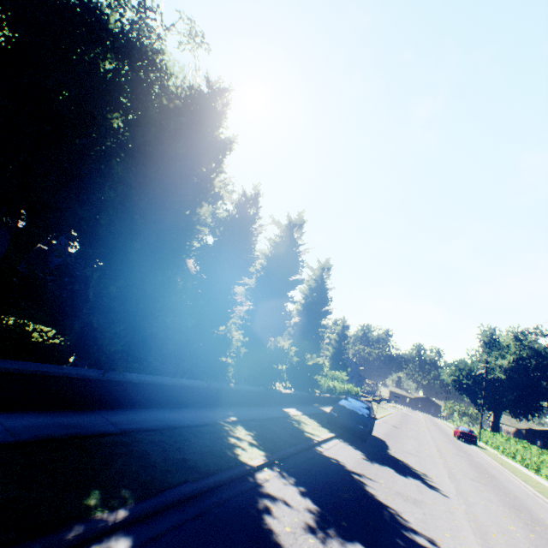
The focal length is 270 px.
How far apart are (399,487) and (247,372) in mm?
8304

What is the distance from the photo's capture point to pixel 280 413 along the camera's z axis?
1235cm

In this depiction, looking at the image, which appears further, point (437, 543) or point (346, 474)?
point (346, 474)

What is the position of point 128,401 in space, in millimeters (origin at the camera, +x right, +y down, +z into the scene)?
(-3711, 3232, 6965)

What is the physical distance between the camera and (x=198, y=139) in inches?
324

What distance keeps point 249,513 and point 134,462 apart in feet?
6.67

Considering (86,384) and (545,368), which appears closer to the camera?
(86,384)

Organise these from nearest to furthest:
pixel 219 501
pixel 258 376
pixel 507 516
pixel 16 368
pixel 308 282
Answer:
pixel 219 501 → pixel 16 368 → pixel 507 516 → pixel 258 376 → pixel 308 282

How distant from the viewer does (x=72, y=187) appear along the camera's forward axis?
9406 millimetres

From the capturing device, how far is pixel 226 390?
10.5 metres

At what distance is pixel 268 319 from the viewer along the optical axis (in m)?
15.3

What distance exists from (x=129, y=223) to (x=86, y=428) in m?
4.74

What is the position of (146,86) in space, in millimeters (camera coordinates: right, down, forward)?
(-5242, -7714, 11297)

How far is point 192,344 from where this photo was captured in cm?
1000

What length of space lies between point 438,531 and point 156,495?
244 inches

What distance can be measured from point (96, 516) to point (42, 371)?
3.38m

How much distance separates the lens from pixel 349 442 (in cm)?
1188

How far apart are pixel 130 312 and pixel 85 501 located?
227 inches

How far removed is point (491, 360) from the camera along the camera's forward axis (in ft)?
190

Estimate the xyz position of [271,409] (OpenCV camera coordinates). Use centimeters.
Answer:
(-10, 628, 1267)

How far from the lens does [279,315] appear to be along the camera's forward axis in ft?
49.0

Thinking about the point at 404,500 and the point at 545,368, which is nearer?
the point at 404,500

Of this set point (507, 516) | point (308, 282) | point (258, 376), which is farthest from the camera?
point (308, 282)
